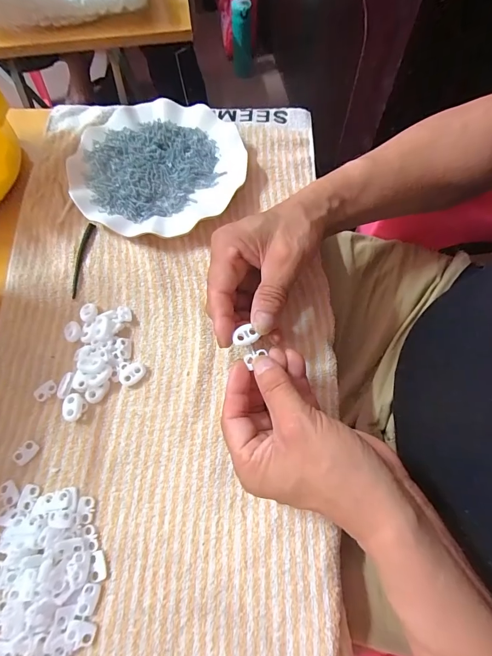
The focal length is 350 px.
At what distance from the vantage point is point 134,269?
34.3 centimetres

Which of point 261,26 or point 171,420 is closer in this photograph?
point 171,420

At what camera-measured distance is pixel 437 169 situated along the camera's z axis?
310 mm

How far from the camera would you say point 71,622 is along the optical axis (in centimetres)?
23.0

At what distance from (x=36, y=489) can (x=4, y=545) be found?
38 mm

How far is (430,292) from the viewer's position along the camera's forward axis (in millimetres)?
376

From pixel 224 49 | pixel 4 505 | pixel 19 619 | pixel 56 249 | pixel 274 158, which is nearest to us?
pixel 19 619

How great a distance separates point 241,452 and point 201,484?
0.061 meters

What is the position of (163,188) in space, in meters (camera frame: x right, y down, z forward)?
(-0.088, -0.148, 0.372)

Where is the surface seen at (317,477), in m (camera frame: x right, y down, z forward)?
(0.040, 0.085, 0.198)

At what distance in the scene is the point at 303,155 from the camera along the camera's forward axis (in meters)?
0.398

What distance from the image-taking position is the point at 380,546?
0.189 meters

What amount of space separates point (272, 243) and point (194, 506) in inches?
8.05

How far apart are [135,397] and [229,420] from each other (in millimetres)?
96

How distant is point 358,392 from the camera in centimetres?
38.3

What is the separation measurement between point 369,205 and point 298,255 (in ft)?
0.339

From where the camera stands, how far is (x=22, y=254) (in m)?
0.350

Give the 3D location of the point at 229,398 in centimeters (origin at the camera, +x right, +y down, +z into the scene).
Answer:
(-1.2, 5.0, 24.9)

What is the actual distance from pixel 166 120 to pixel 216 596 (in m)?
0.454

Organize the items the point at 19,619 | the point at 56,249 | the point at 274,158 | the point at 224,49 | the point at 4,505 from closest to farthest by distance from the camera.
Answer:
1. the point at 19,619
2. the point at 4,505
3. the point at 56,249
4. the point at 274,158
5. the point at 224,49

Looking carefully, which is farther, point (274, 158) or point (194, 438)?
point (274, 158)

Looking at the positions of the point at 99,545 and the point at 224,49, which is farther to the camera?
the point at 224,49

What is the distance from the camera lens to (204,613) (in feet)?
0.774
